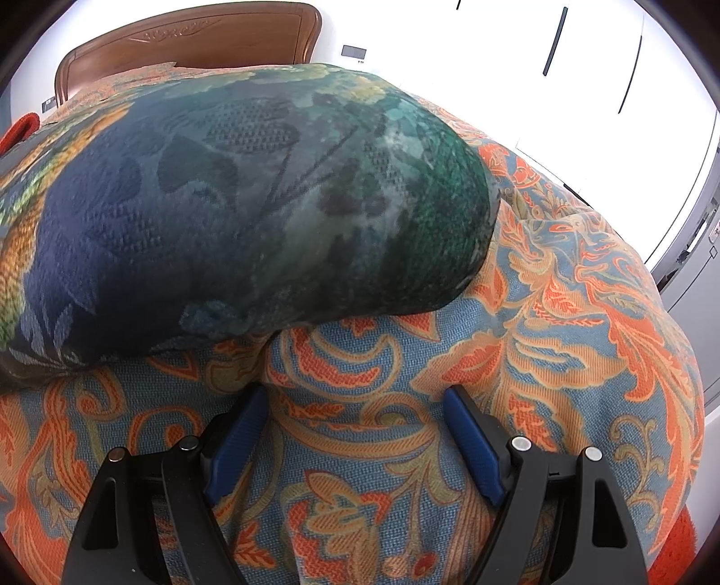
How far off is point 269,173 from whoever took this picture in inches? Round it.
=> 5 inches
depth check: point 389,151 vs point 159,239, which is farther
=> point 389,151
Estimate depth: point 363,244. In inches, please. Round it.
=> 6 inches
